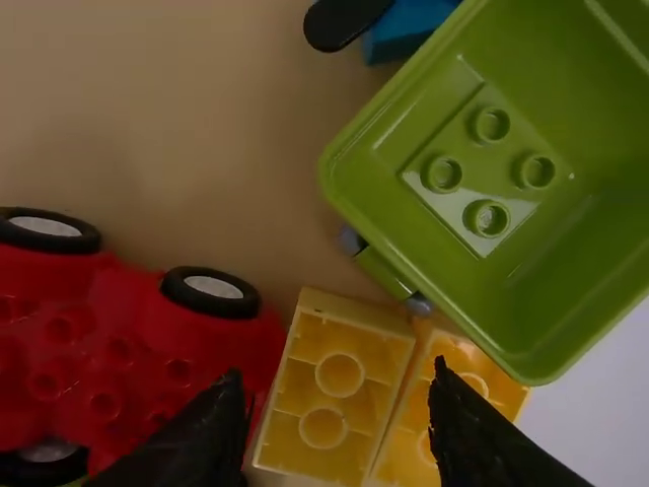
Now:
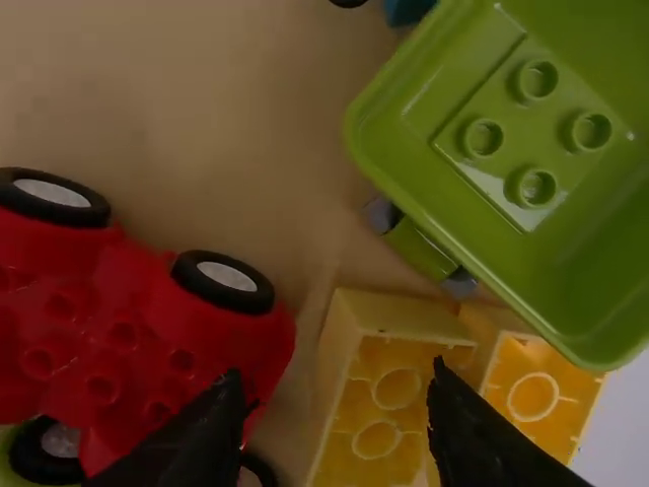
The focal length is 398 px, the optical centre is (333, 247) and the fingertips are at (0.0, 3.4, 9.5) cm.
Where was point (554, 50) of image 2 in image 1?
[508, 98]
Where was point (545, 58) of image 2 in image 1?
[499, 106]
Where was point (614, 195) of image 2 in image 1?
[556, 228]
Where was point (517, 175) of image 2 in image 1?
[474, 207]
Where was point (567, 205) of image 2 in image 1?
[517, 235]
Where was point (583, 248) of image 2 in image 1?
[530, 273]
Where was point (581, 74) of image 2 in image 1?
[531, 121]
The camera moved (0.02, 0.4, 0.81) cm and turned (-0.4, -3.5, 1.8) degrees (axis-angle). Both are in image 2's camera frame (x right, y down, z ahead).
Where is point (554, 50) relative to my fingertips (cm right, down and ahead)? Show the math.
Same point in image 1: (508, 98)
Lens distortion: small
Without the rotation = (508, 98) rotated by (0.4, 3.5, -1.8) degrees = (533, 84)
Disparity in y = 84 - 50 = 34 px
Pixels from centre = 84 - 247 = -163 px
Depth = (focal length · move down - pixels from centre · move ahead) / disparity = (398 · 0.4 - (-163) · 0.81) / 34 = (159.2 - (-132.03)) / 34 = 291.23 / 34 = 8.6 cm
Right of the camera = (x - centre x) · depth / focal length = (554 - 333) · 8.6 / 398 = 4.8 cm
Down from the camera = (y - centre y) · depth / focal length = (50 - 247) · 8.6 / 398 = -4.3 cm
From the fingertips = (right, down, depth) - fingertips = (4.8, -4.3, 8.6) - (0.0, 3.4, 9.5) = (4.8, -7.7, -0.9) cm
Is that point where the fingertips would close? no
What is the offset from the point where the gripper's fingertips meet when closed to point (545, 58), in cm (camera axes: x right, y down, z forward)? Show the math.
Same point in image 1: (499, 106)
Lens distortion: small
Without the rotation = (499, 106) rotated by (0.4, 3.5, -1.8) degrees = (524, 93)
Disparity in y = 93 - 58 = 35 px
Pixels from centre = 93 - 247 = -154 px
Depth = (focal length · move down - pixels from centre · move ahead) / disparity = (398 · 0.4 - (-154) · 0.81) / 35 = (159.2 - (-124.74)) / 35 = 283.94 / 35 = 8.1 cm
Right of the camera = (x - centre x) · depth / focal length = (545 - 333) · 8.1 / 398 = 4.3 cm
Down from the camera = (y - centre y) · depth / focal length = (58 - 247) · 8.1 / 398 = -3.8 cm
From the fingertips = (right, down, depth) - fingertips = (4.3, -3.8, 8.1) - (0.0, 3.4, 9.5) = (4.3, -7.2, -1.4) cm
Is that point where the fingertips would close? no
